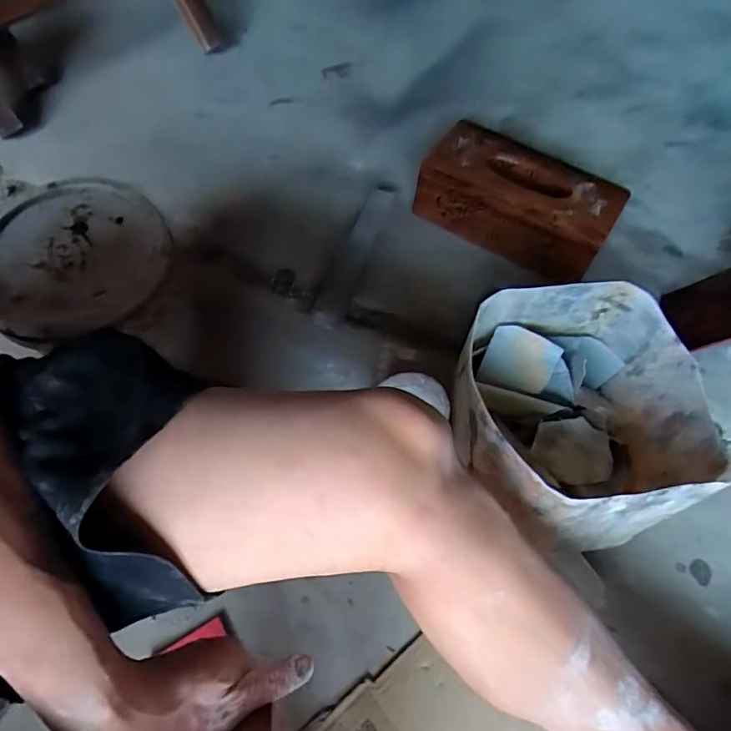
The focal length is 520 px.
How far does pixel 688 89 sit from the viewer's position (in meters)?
0.880

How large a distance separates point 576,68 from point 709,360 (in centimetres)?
54.0

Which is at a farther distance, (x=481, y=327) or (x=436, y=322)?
(x=436, y=322)

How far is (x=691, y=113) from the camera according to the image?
85.7 centimetres

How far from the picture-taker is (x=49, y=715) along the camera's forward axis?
283mm

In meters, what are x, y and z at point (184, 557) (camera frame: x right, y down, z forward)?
(-0.108, 0.114, 0.312)

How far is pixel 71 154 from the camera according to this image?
2.777 ft

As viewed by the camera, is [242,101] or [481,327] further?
[242,101]

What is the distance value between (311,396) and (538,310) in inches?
11.55

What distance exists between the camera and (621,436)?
1.838ft

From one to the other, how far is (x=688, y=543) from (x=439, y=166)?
52.3 cm

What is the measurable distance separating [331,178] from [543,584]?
0.667 metres

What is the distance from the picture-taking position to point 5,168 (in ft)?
2.719

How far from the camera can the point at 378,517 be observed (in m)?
0.310

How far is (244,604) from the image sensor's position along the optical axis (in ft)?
1.716

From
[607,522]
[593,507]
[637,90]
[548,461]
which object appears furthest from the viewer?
[637,90]

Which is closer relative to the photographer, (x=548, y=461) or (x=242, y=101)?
(x=548, y=461)

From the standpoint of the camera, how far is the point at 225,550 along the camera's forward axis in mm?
313

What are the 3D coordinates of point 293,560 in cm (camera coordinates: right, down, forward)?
(-4.5, 12.0, 32.3)

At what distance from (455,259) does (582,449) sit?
0.329 m

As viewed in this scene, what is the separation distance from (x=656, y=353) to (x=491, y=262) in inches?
10.95

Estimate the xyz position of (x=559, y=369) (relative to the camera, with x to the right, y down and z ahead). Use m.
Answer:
(0.198, 0.004, 0.534)

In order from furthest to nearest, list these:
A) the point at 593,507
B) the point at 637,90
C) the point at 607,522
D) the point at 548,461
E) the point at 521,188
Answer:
the point at 637,90 → the point at 521,188 → the point at 548,461 → the point at 607,522 → the point at 593,507
